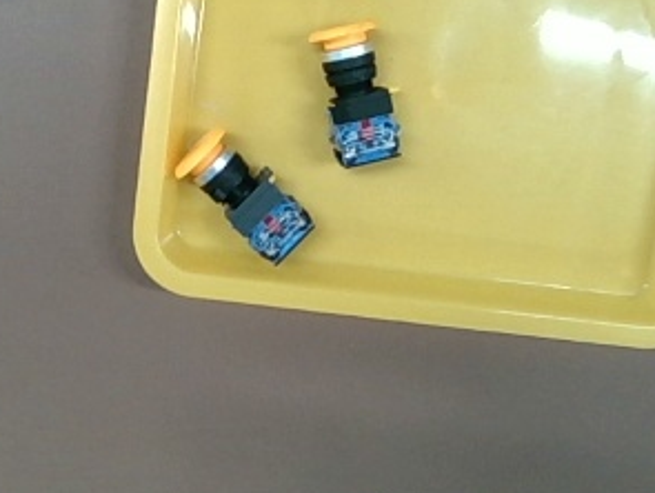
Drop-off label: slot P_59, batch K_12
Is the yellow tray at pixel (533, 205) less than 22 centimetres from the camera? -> No
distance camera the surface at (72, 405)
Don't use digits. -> Fifty-two centimetres
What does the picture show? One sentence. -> Two push-button switches with orange caps lie near the corner of a yellow tray on a greyish-brown surface.
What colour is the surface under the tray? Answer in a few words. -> A dull greyish brown
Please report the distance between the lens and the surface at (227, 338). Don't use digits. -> Fifty-two centimetres
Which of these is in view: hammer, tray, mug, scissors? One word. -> Tray
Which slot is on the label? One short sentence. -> The slot is P_59.
